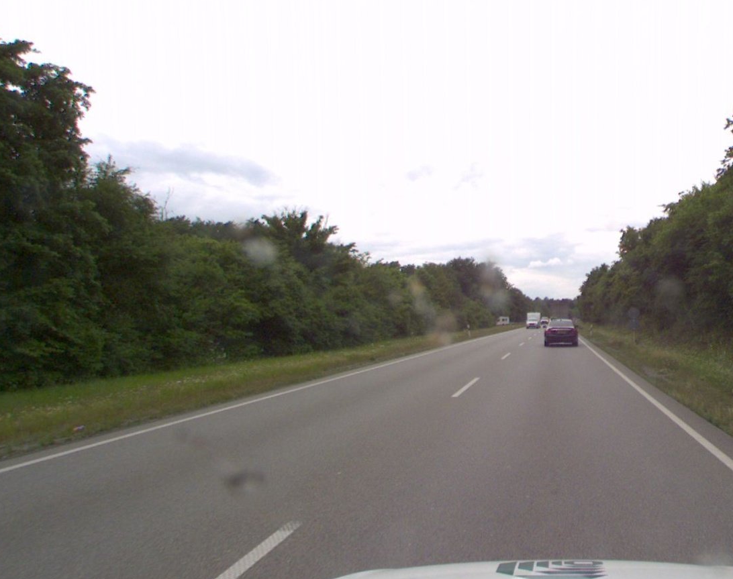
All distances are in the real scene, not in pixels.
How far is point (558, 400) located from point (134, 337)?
22.5 meters

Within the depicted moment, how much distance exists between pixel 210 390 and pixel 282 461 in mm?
9094

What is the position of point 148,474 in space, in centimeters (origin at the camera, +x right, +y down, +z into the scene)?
(-208, 188, 740)

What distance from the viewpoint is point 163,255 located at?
3105 cm

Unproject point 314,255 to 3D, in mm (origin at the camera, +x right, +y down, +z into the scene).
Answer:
(-3562, -2671, 57143)

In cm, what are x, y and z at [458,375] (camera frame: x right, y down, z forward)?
(258, 231, 1757)

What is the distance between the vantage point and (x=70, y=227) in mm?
26002

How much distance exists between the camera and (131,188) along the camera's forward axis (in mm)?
33028

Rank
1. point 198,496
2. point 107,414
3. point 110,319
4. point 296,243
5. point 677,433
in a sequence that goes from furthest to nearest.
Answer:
point 296,243 → point 110,319 → point 107,414 → point 677,433 → point 198,496

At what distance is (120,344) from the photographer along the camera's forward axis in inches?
1138

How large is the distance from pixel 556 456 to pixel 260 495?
2.98 meters

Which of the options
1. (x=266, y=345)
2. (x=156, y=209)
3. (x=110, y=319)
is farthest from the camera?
(x=266, y=345)

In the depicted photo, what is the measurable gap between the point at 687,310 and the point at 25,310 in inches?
1142

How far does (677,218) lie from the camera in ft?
95.5

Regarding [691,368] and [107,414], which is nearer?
[107,414]

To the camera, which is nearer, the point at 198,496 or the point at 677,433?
the point at 198,496

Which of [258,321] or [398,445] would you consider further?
[258,321]

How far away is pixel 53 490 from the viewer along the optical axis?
22.8 feet

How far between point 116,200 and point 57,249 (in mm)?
5516

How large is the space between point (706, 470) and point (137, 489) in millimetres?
5277

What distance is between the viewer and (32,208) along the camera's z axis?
1023 inches

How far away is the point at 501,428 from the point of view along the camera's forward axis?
8.73 meters

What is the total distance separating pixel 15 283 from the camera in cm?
2479
